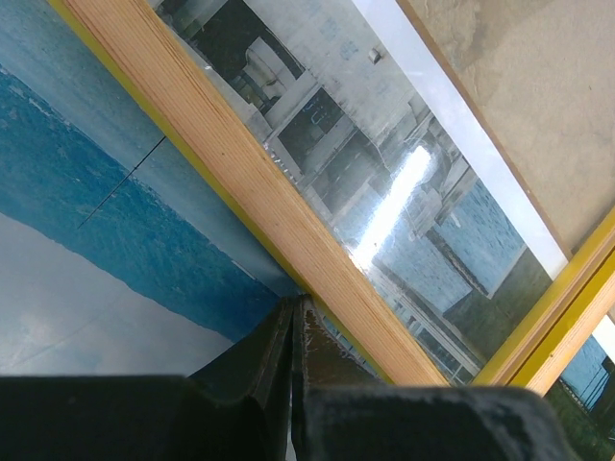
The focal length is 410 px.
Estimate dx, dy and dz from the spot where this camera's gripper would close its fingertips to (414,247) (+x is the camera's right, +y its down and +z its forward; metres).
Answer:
(0.049, -0.019, 0.022)

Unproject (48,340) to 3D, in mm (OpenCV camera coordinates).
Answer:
(-77, 33, 123)

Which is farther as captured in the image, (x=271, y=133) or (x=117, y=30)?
(x=271, y=133)

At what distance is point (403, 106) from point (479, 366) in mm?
127

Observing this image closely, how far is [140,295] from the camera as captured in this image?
0.432ft

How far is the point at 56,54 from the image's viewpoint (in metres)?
0.114

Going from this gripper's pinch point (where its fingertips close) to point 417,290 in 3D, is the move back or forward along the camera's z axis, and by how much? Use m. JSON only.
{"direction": "forward", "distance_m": 0.026}

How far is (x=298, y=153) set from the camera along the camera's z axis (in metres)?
0.145

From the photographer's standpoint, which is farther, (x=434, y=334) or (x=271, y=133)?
(x=434, y=334)

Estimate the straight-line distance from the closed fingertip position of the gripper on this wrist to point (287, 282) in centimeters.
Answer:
0.8

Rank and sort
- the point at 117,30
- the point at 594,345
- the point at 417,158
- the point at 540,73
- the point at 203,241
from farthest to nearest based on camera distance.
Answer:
the point at 594,345
the point at 540,73
the point at 417,158
the point at 203,241
the point at 117,30

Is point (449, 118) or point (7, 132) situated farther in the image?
point (449, 118)

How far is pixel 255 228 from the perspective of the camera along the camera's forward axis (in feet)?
0.426

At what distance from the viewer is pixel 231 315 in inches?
5.67

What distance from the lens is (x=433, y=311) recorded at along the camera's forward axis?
179mm

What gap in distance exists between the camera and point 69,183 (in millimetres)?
120

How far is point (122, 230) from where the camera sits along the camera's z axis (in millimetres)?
127

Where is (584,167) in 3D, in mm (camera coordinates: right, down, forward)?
(145, -33, 211)

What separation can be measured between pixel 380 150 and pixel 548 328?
126mm

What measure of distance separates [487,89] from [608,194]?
10.6 cm

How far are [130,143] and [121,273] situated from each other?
40mm

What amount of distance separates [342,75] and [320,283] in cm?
7.4

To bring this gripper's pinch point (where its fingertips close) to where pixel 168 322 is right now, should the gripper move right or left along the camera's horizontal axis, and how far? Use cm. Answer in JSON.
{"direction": "left", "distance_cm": 4.1}

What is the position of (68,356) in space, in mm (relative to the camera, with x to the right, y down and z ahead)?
(-73, 38, 126)

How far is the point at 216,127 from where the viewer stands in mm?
115

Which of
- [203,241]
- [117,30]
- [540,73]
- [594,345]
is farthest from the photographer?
[594,345]

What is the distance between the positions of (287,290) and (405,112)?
0.082 meters
